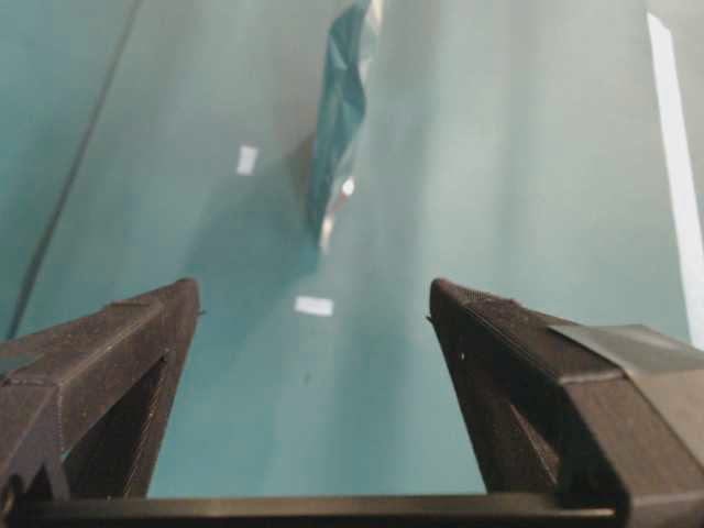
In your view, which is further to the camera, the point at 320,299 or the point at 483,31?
the point at 483,31

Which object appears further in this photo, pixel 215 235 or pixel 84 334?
pixel 215 235

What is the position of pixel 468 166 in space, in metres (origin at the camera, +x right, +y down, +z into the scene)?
(0.068, -0.049, 0.370)

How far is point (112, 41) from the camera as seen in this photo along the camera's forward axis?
37.7 cm

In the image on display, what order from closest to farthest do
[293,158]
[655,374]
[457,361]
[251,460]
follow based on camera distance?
[655,374]
[457,361]
[251,460]
[293,158]

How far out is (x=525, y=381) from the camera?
0.097 m

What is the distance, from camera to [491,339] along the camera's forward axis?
11.3cm

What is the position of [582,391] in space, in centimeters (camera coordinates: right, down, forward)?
(2.9, 1.6, 8.3)

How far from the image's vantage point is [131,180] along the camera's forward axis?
334 millimetres

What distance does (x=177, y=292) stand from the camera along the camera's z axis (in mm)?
138

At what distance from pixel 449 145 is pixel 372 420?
0.159 m

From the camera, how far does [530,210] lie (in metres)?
0.361

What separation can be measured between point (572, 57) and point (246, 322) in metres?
0.263

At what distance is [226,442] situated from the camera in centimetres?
28.0

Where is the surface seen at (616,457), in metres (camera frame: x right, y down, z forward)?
(0.029, 0.021, 0.073)

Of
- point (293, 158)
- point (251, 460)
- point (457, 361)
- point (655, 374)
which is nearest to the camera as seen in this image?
point (655, 374)

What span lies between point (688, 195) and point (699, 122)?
0.060 metres

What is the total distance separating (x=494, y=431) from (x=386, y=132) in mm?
263

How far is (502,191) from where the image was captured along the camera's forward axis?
0.365 metres

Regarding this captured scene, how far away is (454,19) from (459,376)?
33.0cm

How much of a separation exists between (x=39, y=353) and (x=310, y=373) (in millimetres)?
211

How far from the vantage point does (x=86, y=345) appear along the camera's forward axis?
99 millimetres

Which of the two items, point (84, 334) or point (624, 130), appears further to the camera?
point (624, 130)
